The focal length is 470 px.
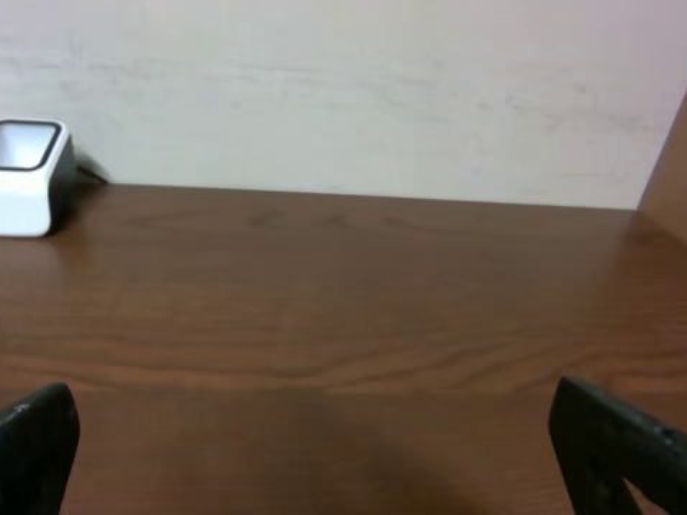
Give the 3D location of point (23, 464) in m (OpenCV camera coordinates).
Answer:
(-0.051, 0.033, 0.070)

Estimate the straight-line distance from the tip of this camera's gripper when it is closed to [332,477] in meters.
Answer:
0.194

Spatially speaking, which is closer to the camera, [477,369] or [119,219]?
[477,369]

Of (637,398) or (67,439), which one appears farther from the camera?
(637,398)

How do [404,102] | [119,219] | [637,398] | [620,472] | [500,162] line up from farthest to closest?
1. [500,162]
2. [404,102]
3. [119,219]
4. [637,398]
5. [620,472]

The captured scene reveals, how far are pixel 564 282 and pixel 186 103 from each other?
0.457m

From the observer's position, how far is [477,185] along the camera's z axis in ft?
2.071

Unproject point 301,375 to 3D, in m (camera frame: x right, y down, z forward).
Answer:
(-0.030, 0.084, 0.329)

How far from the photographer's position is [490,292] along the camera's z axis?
455 millimetres

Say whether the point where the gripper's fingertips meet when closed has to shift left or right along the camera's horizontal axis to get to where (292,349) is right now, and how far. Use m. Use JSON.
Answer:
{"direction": "left", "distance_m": 0.031}

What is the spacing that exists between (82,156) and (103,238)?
0.158 meters

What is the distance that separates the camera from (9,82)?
490mm

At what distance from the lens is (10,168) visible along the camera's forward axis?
1.373ft

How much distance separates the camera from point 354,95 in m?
0.550

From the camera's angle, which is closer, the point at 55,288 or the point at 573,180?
the point at 55,288

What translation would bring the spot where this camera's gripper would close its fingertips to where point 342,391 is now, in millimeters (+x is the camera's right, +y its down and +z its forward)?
(7, 58, 228)

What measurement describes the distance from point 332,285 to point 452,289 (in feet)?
0.379

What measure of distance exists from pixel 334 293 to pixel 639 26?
0.475m

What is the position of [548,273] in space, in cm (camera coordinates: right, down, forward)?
(21.2, 1.7, 49.8)

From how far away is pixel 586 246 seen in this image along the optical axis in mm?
567

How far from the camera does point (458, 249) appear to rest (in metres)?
0.522

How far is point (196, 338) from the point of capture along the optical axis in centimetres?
34.9

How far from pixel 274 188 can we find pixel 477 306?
299 mm

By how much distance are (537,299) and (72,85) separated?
0.547 m

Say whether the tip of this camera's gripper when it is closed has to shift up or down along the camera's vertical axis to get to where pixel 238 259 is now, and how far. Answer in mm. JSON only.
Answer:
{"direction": "up", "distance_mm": 32}

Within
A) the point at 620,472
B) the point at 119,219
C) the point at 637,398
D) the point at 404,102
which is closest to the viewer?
the point at 620,472

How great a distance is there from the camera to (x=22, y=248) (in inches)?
16.55
